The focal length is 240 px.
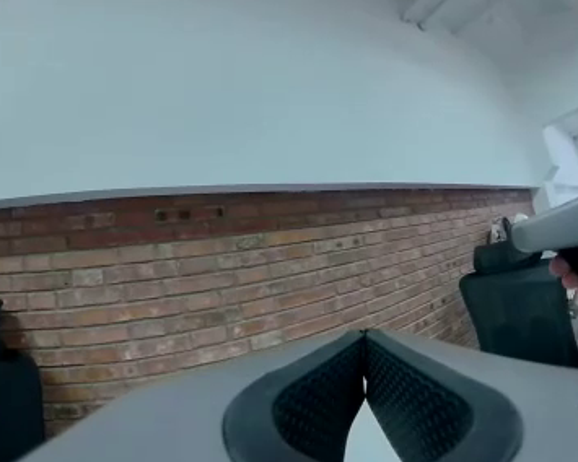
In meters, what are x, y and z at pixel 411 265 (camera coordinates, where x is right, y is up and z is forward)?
(0.581, -0.179, 1.080)

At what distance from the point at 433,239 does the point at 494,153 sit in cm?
104.1

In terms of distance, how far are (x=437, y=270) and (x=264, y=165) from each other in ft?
3.345

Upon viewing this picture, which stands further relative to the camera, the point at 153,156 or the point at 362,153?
the point at 362,153

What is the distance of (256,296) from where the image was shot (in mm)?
849

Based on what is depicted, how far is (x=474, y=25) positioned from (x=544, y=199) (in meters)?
2.068

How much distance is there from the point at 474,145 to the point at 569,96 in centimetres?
188.8

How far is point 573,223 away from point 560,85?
337.7 cm

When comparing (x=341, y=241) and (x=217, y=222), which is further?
(x=341, y=241)

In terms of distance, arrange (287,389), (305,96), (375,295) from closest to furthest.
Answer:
(287,389) < (305,96) < (375,295)

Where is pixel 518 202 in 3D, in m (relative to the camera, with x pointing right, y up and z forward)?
(2.183, 0.262, 1.678)

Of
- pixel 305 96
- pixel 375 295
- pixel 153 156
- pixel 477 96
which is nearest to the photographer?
pixel 153 156

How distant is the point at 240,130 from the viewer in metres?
0.783

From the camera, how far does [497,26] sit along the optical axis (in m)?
1.438

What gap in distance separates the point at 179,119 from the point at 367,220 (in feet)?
2.666

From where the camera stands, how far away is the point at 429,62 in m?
1.292

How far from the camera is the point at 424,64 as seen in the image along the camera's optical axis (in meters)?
1.268

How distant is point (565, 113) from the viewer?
137.5 cm

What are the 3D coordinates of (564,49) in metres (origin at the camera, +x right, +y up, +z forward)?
(2.820, 2.050, 1.143)

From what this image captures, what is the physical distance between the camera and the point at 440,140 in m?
1.150

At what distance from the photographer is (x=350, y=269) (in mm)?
977

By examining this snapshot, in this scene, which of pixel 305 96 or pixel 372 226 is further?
pixel 372 226

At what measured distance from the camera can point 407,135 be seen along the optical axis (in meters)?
1.057
